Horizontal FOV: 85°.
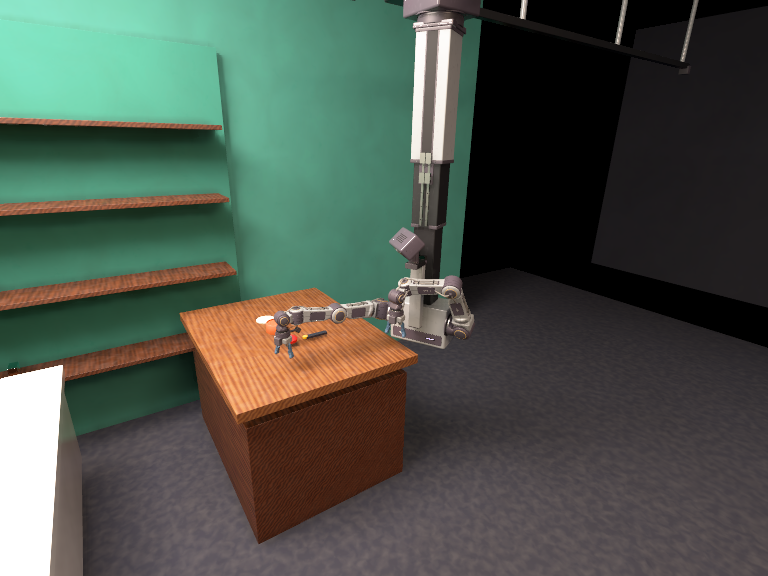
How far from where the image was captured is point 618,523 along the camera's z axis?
213.9 centimetres

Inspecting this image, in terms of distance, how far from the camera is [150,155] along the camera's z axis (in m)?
2.40

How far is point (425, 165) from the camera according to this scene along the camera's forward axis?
6.027ft

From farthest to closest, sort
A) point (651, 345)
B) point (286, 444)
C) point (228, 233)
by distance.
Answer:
point (651, 345) > point (228, 233) > point (286, 444)

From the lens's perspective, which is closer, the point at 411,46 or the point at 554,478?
the point at 554,478

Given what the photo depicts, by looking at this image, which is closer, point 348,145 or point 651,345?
point 348,145

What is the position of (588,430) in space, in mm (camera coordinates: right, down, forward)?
(1379, 961, 2828)

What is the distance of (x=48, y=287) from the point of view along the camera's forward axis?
2.27 m

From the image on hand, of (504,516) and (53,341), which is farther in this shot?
(53,341)

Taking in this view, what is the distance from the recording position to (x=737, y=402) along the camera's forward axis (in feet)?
10.42

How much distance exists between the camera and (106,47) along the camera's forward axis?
2157 mm

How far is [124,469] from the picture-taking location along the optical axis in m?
2.41

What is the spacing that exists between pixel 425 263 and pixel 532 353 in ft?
7.67

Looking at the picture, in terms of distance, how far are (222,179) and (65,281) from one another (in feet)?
3.43

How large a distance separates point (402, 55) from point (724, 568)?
141.65 inches

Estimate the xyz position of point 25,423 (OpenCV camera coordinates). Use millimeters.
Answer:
(-1393, 526, 1630)

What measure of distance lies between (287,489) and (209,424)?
3.074 feet

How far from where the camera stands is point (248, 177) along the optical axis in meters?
2.81

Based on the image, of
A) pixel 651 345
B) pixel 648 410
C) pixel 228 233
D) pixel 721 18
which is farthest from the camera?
pixel 721 18

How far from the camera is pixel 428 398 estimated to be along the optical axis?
3138 mm

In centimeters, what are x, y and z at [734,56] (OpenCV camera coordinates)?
(412.2, -272.3, 493.3)

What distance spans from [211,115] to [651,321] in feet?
15.41

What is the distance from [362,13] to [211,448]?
306.2cm
